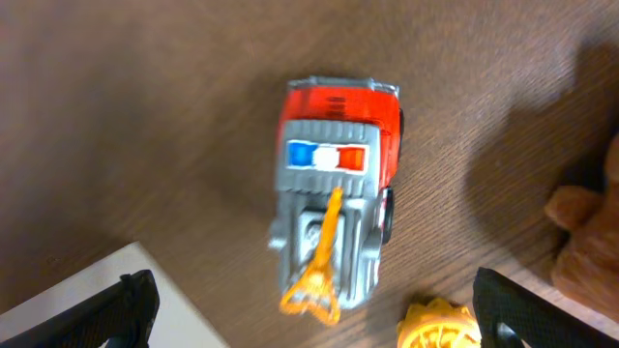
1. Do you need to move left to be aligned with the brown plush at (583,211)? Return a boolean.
false
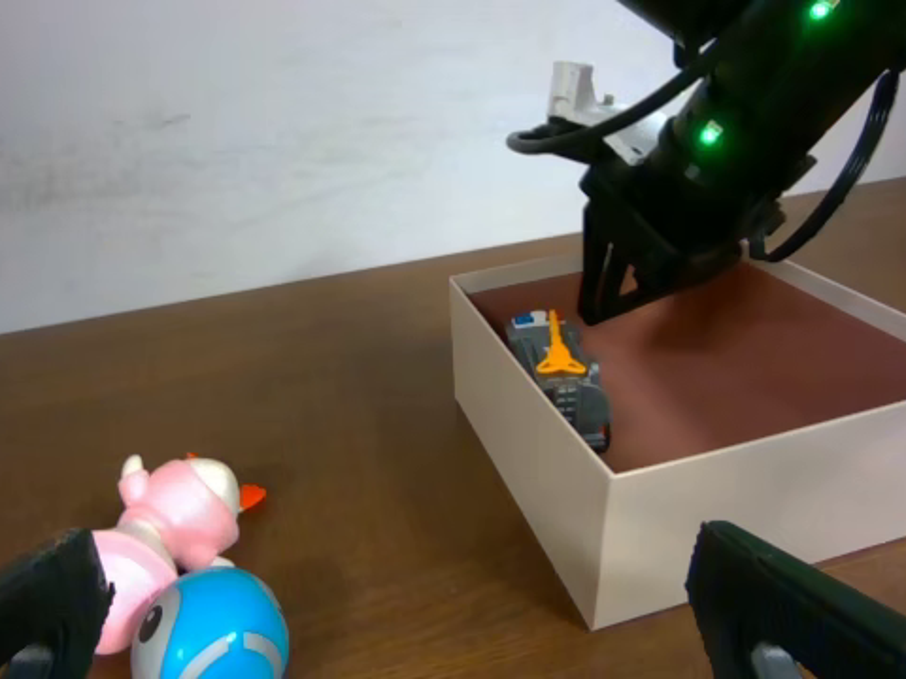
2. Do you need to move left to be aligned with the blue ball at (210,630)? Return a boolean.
true
